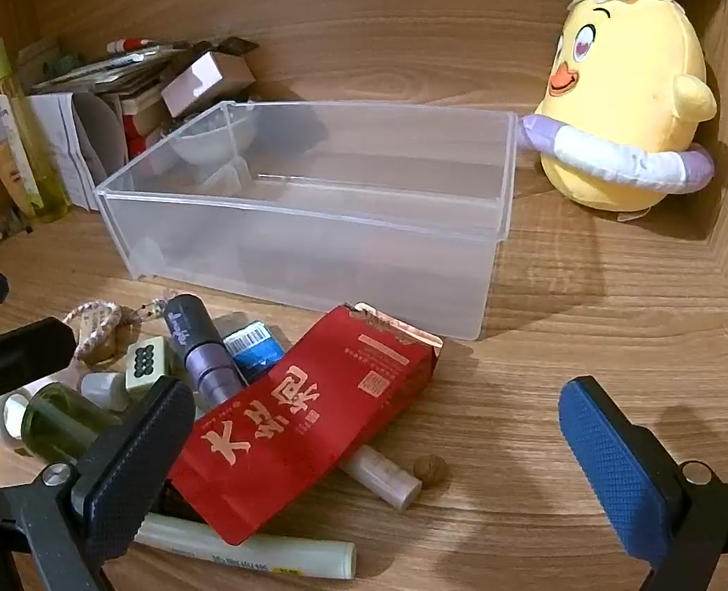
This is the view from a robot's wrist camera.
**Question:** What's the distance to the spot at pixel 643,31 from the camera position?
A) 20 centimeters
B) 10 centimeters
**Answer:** A

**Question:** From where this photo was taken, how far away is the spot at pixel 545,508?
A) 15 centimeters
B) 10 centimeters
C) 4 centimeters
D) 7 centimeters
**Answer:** A

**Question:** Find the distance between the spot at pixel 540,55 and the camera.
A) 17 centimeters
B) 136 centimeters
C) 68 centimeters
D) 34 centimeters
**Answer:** D

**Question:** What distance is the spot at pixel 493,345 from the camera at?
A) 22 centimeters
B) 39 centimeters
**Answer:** A

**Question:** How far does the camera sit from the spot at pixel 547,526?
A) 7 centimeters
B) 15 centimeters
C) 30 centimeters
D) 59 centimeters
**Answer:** B

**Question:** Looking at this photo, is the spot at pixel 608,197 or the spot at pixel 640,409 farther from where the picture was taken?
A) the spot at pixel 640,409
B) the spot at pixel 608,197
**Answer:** B

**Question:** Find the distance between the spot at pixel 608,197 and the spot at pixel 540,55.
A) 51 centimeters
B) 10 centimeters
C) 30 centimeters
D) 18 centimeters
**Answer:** D

